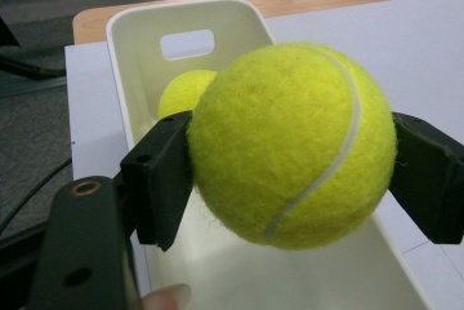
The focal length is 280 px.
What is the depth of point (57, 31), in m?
1.278
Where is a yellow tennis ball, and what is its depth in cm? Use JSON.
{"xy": [291, 133], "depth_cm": 7.5}
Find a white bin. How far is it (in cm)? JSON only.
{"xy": [349, 274], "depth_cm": 15.0}
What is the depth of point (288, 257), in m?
0.198
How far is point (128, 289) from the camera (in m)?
0.048
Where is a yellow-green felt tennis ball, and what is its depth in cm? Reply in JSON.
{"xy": [184, 89], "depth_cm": 19.9}
